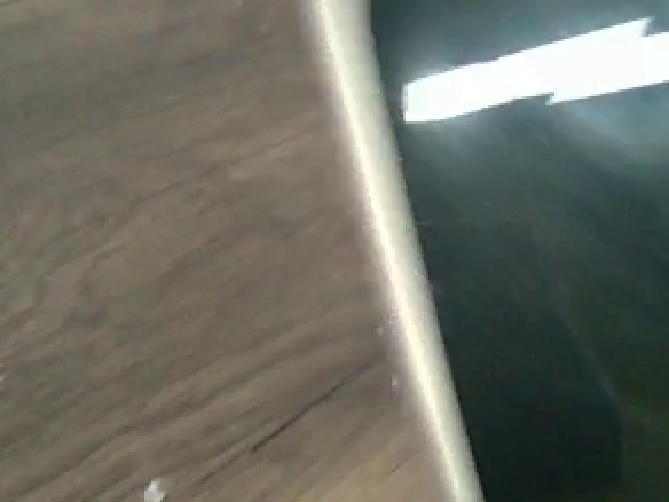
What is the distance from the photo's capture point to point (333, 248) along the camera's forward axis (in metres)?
0.400

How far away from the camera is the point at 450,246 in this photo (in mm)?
100

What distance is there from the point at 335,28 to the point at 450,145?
1.7cm

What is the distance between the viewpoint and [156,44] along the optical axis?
0.441 meters

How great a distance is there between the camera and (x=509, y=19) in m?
0.095

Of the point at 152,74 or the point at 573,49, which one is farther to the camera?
the point at 152,74

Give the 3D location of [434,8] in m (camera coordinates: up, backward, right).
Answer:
(0.025, -0.094, 0.011)

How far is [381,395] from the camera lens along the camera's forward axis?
1.187 feet

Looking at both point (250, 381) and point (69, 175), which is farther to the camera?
point (69, 175)

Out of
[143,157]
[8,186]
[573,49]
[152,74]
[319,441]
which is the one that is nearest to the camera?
[573,49]

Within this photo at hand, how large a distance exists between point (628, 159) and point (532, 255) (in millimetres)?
15

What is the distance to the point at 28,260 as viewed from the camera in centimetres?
35.0

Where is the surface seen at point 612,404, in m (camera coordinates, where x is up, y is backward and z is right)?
(-0.019, -0.106, 0.034)

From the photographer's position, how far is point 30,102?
0.396 metres

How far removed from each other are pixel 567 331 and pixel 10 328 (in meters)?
0.269

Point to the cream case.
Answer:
(383,195)

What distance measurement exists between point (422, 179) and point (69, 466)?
0.803 ft

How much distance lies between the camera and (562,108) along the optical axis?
98 millimetres
